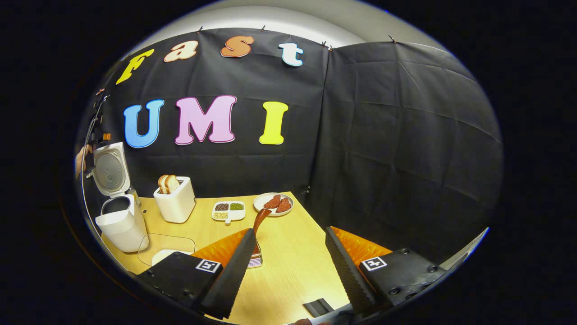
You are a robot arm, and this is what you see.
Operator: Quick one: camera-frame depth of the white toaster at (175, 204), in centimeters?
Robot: 41.9 centimeters
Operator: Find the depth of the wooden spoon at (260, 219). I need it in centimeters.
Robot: 35.8 centimeters
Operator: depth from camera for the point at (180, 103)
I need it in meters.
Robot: 0.564 meters
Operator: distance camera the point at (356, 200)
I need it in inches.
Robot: 30.9 inches
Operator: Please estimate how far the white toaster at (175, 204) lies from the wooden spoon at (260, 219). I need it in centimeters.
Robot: 37.5 centimeters
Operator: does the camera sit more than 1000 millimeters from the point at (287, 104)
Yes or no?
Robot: no
